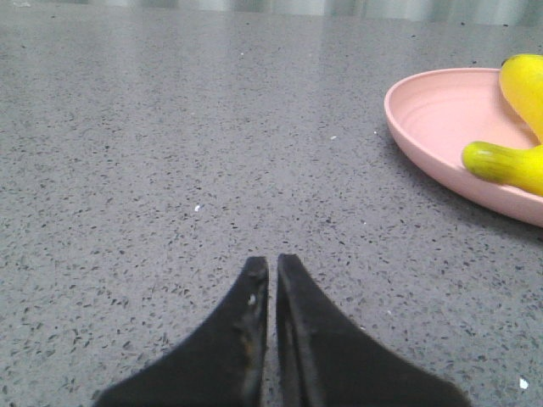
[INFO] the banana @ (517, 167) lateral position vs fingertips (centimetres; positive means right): +11.5
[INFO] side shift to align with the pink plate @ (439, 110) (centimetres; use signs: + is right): +13.2
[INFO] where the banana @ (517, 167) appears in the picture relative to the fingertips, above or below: above
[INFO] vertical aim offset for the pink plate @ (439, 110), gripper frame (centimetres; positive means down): -1.4
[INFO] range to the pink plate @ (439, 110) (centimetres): 32.2
